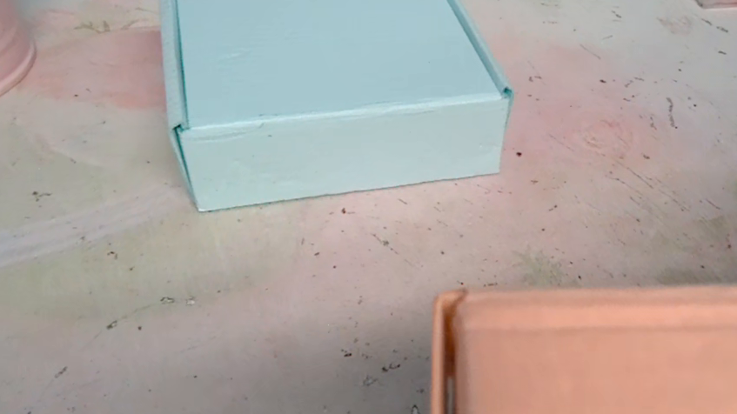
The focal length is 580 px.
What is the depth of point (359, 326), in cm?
24.4
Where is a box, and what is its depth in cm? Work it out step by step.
Location: (330, 90)
Edges: (167, 103), (504, 79)
Size in the image = √((504 - 167)² + (103 - 79)²) = 338 px
Real size ≈ 15.3 cm
Distance = focal length · real size / size in the image = 580 · 15.3 / 338 = 26.3 cm
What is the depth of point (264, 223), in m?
0.270
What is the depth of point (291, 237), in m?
0.267
